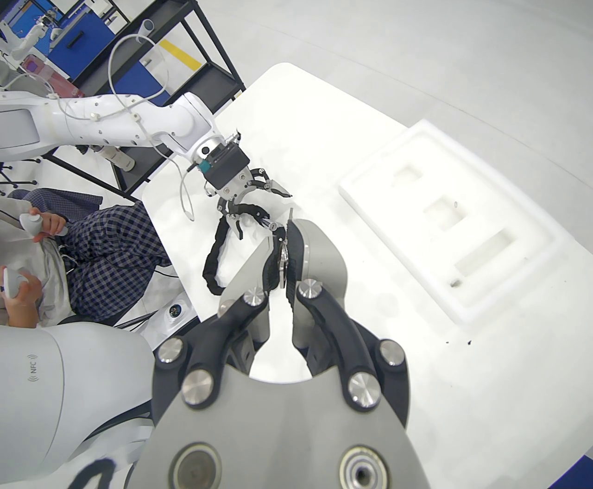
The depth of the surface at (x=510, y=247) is 0.307 m.
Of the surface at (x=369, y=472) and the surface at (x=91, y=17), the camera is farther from the surface at (x=91, y=17).
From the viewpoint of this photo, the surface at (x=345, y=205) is 0.447 m away.
